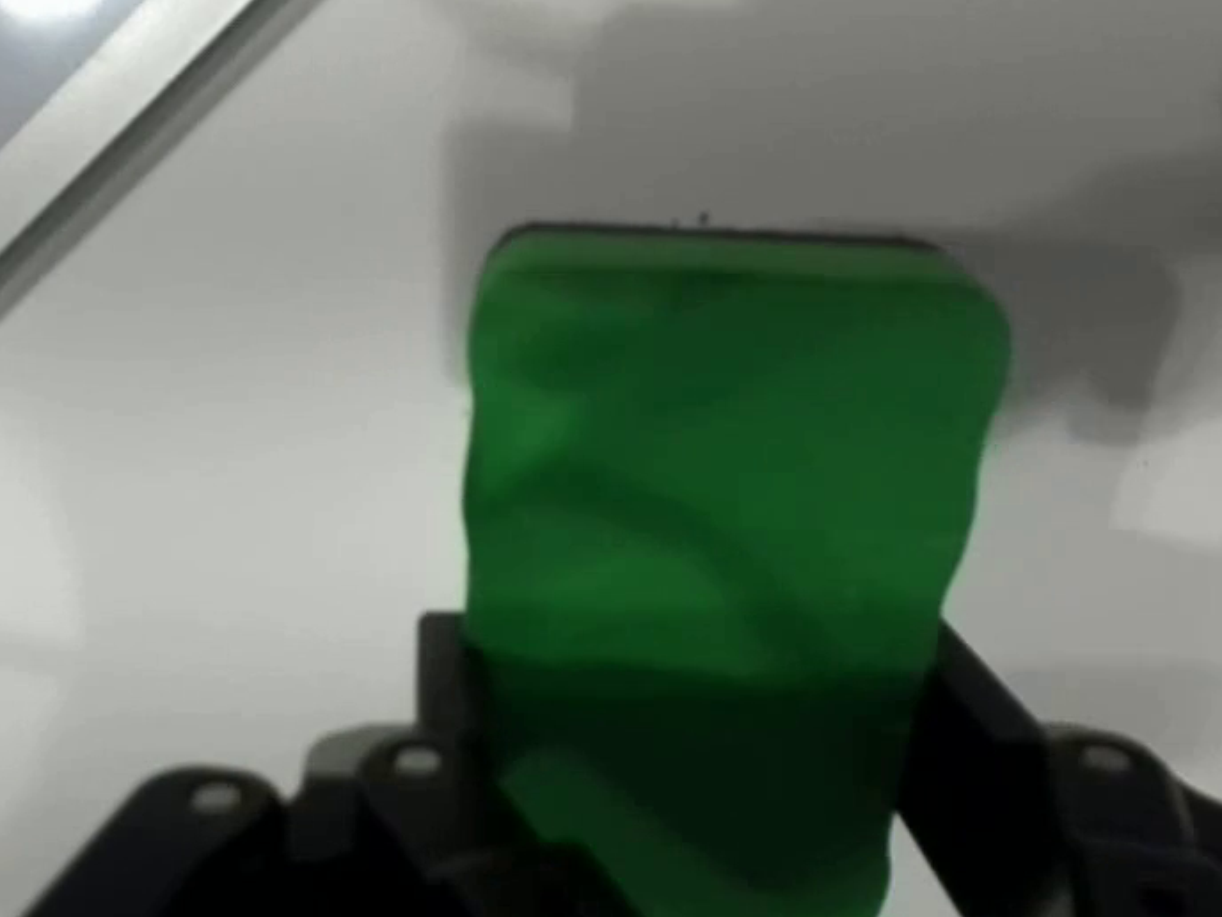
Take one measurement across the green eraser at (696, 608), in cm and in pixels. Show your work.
Actual size: about 5.2 cm
Opposite edges: (468, 598), (939, 620)
Apparent size = sqrt((939 - 468)^2 + (620 - 598)^2) = 472 px
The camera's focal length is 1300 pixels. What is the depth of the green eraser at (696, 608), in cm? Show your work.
Distance = focal length * actual size / apparent size = 1300 * 5.2 / 472 = 14.3 cm
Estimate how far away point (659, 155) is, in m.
0.217
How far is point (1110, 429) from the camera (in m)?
0.219
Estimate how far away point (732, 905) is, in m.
0.156
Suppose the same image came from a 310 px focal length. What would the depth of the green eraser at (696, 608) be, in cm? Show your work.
Distance = focal length * actual size / apparent size = 310 * 5.2 / 472 = 3.4 cm
